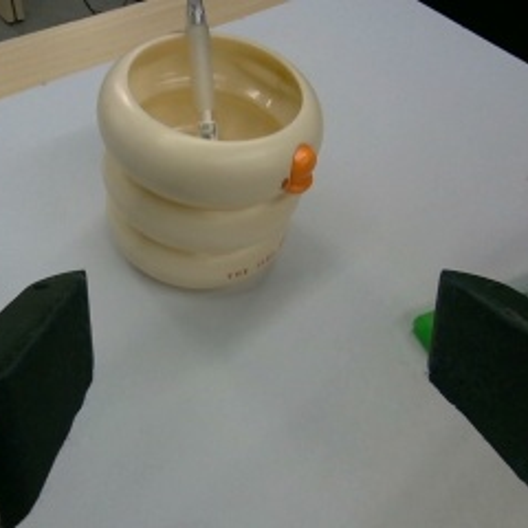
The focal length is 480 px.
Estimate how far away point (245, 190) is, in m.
0.195
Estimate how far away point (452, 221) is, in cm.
32.0
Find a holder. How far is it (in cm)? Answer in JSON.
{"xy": [210, 188], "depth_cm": 19.2}
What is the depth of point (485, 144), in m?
0.375
